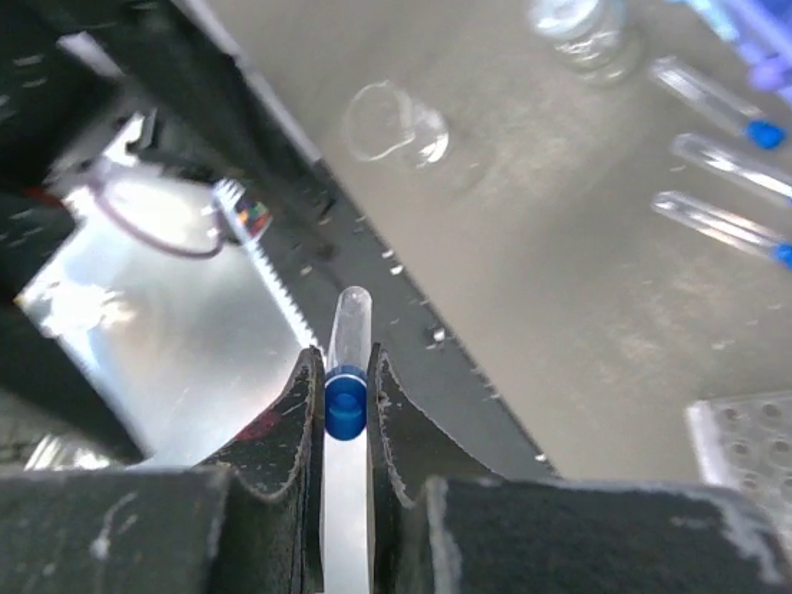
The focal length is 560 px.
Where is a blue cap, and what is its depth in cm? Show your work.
Location: (762, 132)
Opposite edges: (747, 126), (780, 142)
Apparent size = sqrt((780 - 747)**2 + (142 - 126)**2) = 37 px
Real size ~ 1.9 cm
Distance = focal length * real size / apparent size = 560 * 1.9 / 37 = 28.8 cm
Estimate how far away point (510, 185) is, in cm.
41.8
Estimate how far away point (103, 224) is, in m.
0.790
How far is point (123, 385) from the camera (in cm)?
74.3
